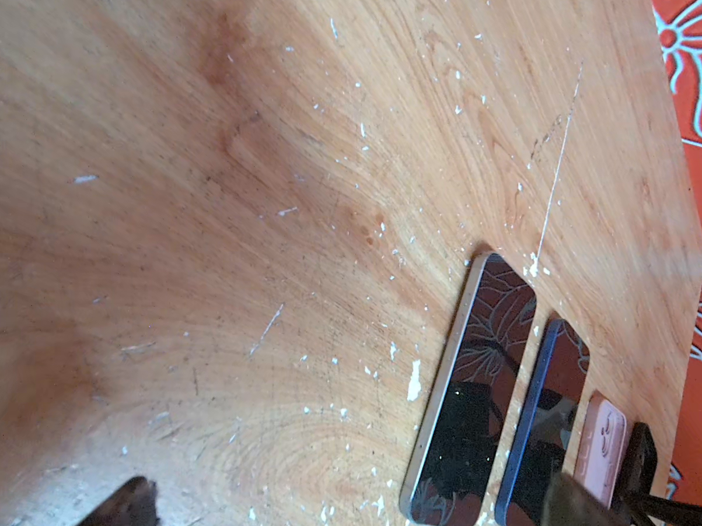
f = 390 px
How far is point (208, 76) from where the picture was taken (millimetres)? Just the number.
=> 133
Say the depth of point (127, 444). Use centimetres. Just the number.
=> 12
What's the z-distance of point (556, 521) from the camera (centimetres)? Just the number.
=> 9
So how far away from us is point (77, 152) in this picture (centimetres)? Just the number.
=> 11
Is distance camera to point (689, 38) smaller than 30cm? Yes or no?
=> no
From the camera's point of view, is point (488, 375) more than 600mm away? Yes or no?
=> no
